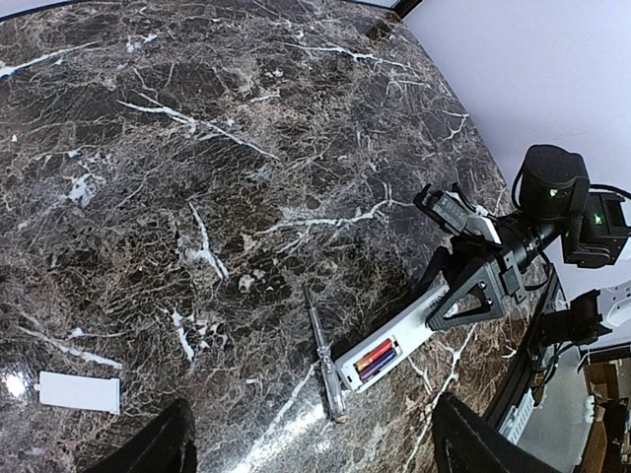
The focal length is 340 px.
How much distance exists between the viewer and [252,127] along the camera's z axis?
333 millimetres

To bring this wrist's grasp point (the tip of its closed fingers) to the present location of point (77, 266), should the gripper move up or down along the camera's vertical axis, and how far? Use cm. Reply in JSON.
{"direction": "up", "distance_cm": 3.3}

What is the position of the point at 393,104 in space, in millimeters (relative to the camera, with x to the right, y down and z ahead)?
(134, -205, 484)

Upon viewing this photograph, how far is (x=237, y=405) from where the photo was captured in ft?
0.800

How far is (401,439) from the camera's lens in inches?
12.23

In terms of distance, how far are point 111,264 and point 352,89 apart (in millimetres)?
378

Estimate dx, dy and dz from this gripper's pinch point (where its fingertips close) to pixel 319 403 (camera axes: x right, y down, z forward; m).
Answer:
(0.009, 0.095, 0.187)

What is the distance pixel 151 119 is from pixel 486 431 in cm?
32.3

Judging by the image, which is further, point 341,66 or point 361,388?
point 341,66

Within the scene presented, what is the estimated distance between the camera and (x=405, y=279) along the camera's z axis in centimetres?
38.0

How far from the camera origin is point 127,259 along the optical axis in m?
0.235

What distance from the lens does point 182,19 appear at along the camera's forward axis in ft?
1.080

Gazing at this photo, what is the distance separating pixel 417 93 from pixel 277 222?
399 mm

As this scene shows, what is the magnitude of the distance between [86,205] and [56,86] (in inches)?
5.11

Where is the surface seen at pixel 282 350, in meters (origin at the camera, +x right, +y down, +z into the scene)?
(-0.021, 0.096, 0.279)

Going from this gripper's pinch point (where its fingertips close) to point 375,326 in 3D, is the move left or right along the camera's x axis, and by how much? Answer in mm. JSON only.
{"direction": "right", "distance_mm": 68}

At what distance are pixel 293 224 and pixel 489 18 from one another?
676 millimetres

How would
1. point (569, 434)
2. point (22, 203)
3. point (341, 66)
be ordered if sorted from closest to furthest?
1. point (22, 203)
2. point (341, 66)
3. point (569, 434)

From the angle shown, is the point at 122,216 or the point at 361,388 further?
the point at 361,388

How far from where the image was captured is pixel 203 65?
325 mm

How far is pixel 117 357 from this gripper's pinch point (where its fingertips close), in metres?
0.186

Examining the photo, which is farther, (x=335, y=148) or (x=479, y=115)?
(x=479, y=115)

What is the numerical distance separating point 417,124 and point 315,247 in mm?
307

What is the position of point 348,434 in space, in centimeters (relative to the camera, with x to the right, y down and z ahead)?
(3.9, 18.6, 28.3)

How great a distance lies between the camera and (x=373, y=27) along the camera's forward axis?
1.804 ft

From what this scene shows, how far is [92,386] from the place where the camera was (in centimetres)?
19.2

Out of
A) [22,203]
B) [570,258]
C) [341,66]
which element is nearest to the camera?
[22,203]
